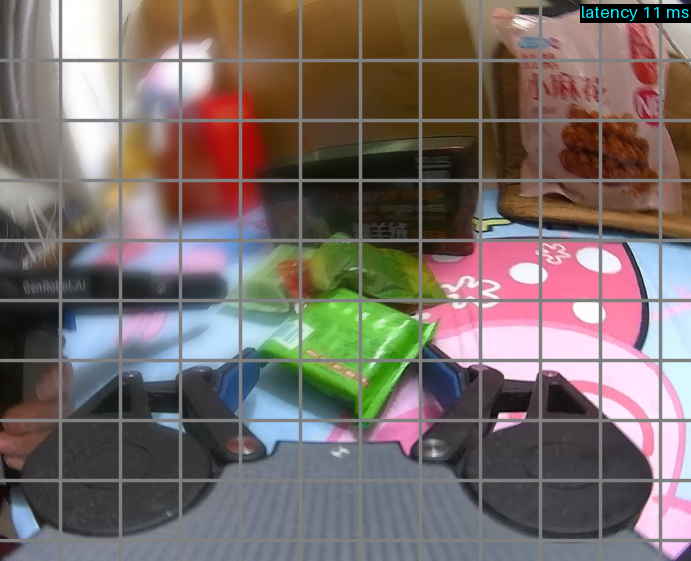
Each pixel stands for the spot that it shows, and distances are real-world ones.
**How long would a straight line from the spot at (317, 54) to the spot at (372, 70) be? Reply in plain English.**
The estimated distance from the spot at (372, 70) to the spot at (317, 54) is 8.9 cm.

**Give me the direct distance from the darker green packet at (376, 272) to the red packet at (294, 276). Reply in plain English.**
The direct distance between the darker green packet at (376, 272) and the red packet at (294, 276) works out to 5.7 cm.

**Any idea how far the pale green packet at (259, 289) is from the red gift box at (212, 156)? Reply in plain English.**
The segment joining the pale green packet at (259, 289) and the red gift box at (212, 156) has a length of 28.9 cm.

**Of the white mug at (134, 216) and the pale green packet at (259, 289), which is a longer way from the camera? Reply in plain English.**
Of the two, the white mug at (134, 216) and the pale green packet at (259, 289), the farther is the white mug.

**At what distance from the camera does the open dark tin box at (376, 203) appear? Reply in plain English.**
The open dark tin box at (376, 203) lies at roughly 23.4 cm from the camera.

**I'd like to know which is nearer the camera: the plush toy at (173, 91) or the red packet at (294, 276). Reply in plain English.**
Checking the plush toy at (173, 91) against the red packet at (294, 276), the one with less depth is the red packet.

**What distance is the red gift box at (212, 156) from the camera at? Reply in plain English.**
From the lens, the red gift box at (212, 156) is about 40.5 cm away.

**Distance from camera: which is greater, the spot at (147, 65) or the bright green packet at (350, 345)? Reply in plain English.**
In this photo, of the spot at (147, 65) and the bright green packet at (350, 345), the more distant one is the spot at (147, 65).

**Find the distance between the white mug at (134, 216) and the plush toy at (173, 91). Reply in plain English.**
Straight-line distance, the white mug at (134, 216) to the plush toy at (173, 91): 21.3 cm.

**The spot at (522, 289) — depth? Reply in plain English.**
Relative to the camera, the spot at (522, 289) sits at a depth of 17.2 cm.

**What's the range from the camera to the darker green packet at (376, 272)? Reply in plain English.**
The darker green packet at (376, 272) sits 18.7 cm from the camera.

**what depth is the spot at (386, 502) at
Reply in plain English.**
Seen from the camera, the spot at (386, 502) lies at a depth of 4.4 cm.

